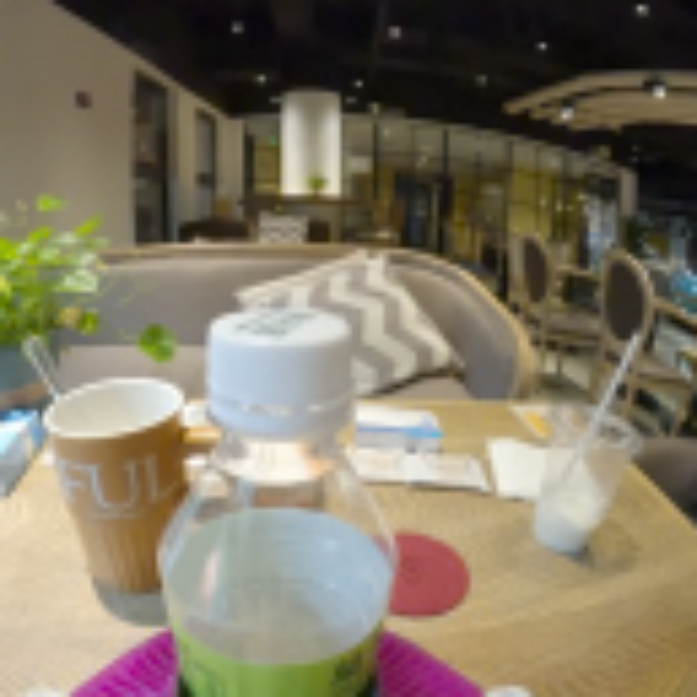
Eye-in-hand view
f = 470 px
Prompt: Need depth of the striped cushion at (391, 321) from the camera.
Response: 1.270 meters

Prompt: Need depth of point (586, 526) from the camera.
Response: 0.335 meters

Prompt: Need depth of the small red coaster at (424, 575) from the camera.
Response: 0.311 meters

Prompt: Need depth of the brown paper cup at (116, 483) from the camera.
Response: 0.231 meters

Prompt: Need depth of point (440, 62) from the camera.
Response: 4.342 meters

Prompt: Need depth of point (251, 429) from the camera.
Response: 0.079 meters

